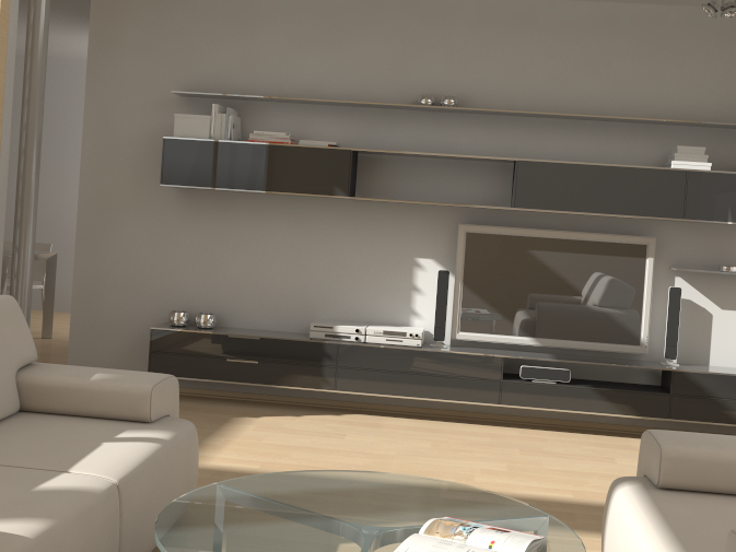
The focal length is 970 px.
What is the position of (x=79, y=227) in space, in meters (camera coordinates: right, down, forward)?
(-1.92, -0.32, 6.46)

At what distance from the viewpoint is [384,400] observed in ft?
20.7

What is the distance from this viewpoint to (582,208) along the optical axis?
5817 millimetres

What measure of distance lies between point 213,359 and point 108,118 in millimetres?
1756

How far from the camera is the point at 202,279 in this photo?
6389 mm

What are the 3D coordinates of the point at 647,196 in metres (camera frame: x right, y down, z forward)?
(1.68, -0.48, 5.77)

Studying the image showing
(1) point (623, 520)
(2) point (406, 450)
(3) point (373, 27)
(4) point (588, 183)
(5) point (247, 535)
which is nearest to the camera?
(5) point (247, 535)

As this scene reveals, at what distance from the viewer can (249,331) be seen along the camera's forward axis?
6.23 m

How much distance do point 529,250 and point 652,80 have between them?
1.32m

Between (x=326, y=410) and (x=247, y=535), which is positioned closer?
(x=247, y=535)

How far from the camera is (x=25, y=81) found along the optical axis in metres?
5.51

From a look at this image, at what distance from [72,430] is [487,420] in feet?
10.9

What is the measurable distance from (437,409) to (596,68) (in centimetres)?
239

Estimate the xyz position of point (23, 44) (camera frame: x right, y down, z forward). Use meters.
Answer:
(-3.37, -2.27, 9.43)

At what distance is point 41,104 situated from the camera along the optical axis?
18.2ft

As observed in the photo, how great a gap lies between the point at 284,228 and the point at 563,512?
2778 millimetres

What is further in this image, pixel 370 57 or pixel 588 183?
pixel 370 57

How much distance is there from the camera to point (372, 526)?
110 inches

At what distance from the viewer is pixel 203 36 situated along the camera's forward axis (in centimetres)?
630

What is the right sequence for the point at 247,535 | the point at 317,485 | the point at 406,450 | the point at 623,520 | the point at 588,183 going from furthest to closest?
the point at 588,183 → the point at 406,450 → the point at 317,485 → the point at 623,520 → the point at 247,535

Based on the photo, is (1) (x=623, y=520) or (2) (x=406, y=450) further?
(2) (x=406, y=450)

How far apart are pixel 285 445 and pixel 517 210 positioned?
2059mm

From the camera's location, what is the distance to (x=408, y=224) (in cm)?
623
